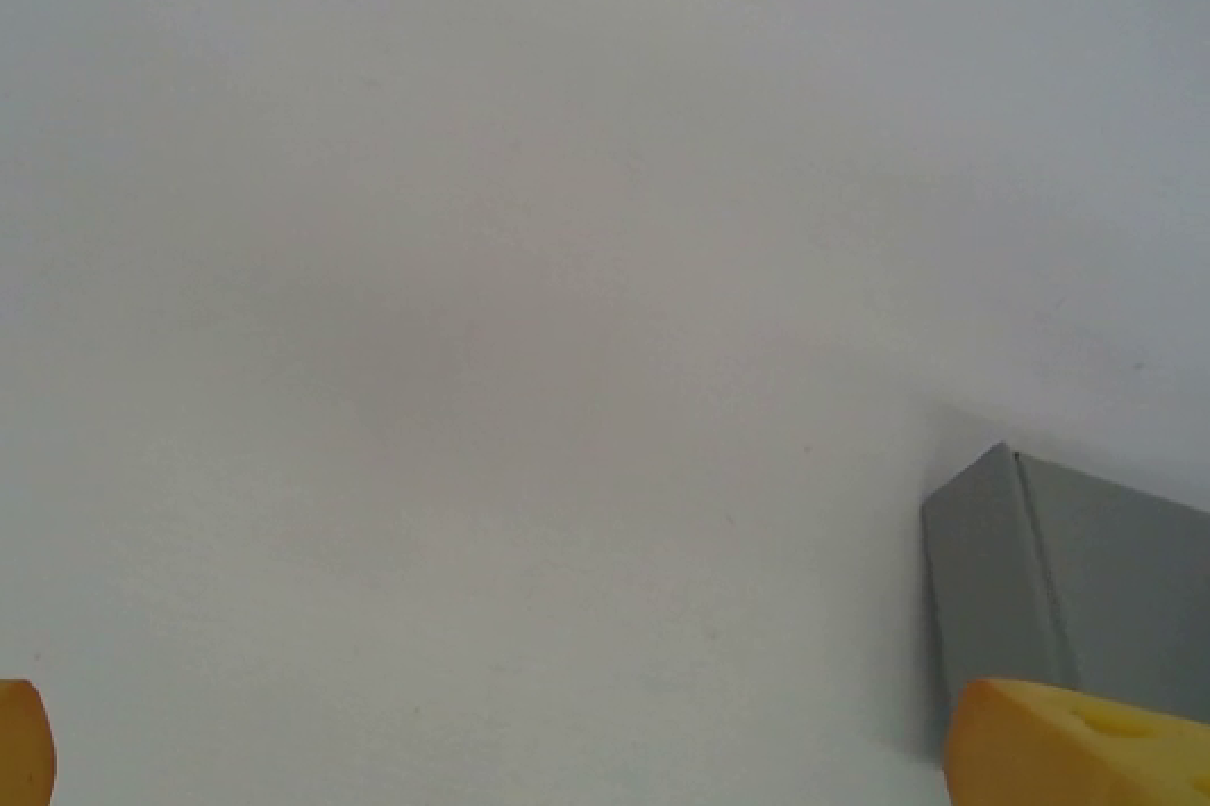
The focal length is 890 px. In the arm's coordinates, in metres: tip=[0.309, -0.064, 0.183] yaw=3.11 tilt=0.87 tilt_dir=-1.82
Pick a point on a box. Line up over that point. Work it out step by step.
Box: pixel (1084, 586)
Going straight down, the gripper lands at: (365, 740)
Gap right in the picture ≈ 0.188 m
Gap up in the picture ≈ 0.039 m
Picture right, in the arm's axes = (cos(yaw), sin(yaw)) = (cos(3.11), sin(3.11)) = (-1.000, 0.032)
Picture up, in the arm's axes = (-sin(yaw), cos(yaw)) = (-0.032, -1.000)
Move = gap right × picture right + gap up × picture up = 0.188 × (-1.000, 0.032) + 0.039 × (-0.032, -1.000) = (-0.189, -0.033) m
New position = tip + move = (0.309, -0.064) + (-0.189, -0.033) = (0.120, -0.097) m
Length of the move = √((-0.189)² + (-0.033)²) = 0.192 m
Already lined up (within 0.02 m)? 0.192 ≥ 0.02, so no
